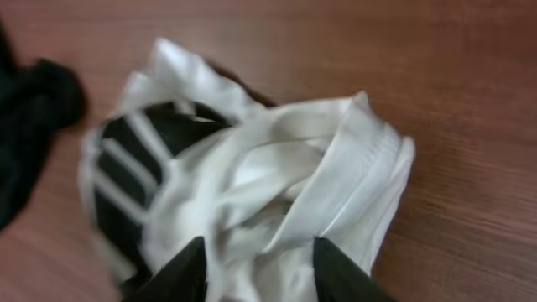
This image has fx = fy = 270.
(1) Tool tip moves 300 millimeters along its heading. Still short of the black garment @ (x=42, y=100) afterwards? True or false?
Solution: false
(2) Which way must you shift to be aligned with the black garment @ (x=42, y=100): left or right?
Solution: left
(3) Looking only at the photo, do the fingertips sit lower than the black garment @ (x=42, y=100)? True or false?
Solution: true
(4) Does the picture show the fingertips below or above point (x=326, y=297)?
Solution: above
